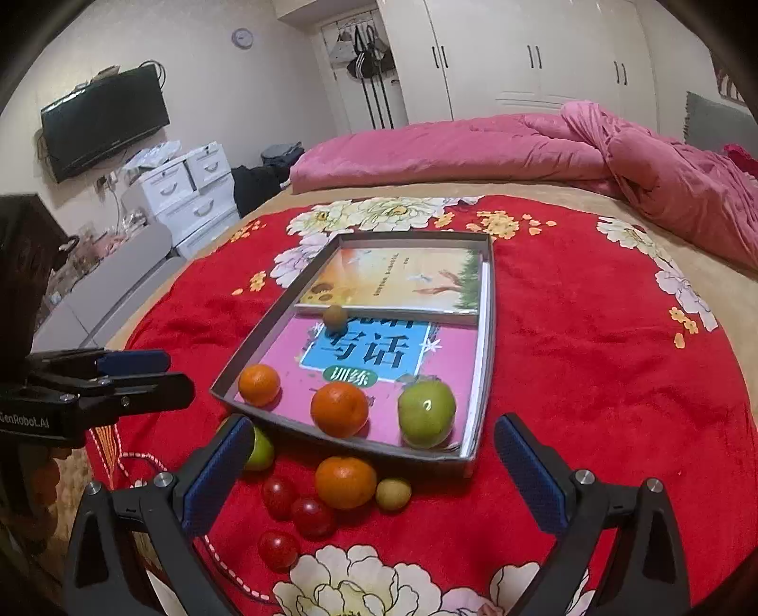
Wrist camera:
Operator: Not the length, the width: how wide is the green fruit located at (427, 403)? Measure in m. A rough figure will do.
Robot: 0.04 metres or so.
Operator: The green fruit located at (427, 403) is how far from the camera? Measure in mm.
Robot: 176 millimetres, roughly.
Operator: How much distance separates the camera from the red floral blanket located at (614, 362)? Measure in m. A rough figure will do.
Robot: About 0.19 metres from the camera.
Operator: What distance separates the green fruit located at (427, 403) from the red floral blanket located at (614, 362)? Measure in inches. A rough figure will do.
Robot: I'd say 7 inches.
